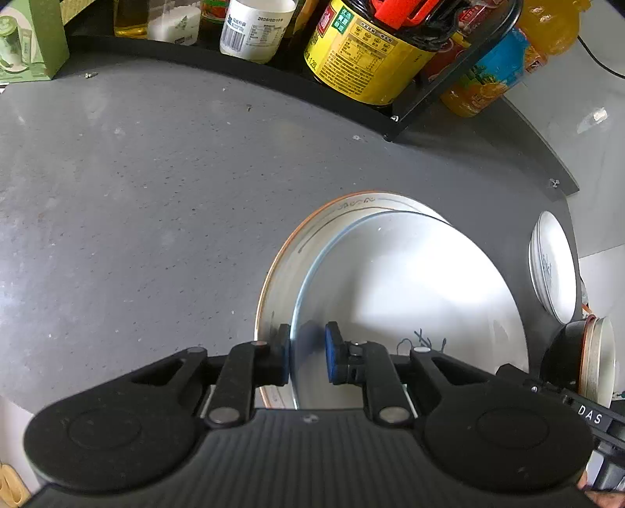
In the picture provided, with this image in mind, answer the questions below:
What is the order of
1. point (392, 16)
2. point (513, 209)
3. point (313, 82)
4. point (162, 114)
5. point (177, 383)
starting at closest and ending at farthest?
point (177, 383) → point (392, 16) → point (162, 114) → point (313, 82) → point (513, 209)

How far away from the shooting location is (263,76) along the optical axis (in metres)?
0.215

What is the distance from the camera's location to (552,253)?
0.361 metres

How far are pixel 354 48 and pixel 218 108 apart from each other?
0.118 meters

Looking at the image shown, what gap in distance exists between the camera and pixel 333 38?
18.2 centimetres

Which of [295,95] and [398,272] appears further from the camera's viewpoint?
[295,95]

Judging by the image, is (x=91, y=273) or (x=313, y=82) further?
(x=313, y=82)

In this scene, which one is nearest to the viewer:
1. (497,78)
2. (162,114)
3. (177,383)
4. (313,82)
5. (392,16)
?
(177,383)

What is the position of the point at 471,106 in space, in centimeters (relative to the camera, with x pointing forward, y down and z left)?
(31.8, -21.3, -22.6)

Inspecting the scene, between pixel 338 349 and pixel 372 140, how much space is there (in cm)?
21.7

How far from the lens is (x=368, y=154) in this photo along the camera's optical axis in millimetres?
253

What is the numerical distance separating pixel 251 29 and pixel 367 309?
0.235 metres

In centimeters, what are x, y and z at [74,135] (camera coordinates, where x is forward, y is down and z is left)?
(15.6, -9.7, 18.3)

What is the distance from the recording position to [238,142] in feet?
0.677

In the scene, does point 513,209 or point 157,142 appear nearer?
point 157,142

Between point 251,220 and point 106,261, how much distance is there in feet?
0.335

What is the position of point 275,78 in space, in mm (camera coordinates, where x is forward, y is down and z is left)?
(217, -157, 29)

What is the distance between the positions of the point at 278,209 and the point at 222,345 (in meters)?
0.100

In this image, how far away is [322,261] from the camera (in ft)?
0.528

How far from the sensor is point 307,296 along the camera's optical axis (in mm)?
153

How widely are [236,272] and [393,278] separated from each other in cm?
10.6

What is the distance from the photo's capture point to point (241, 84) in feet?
0.727

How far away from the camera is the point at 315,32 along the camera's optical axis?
0.197 m
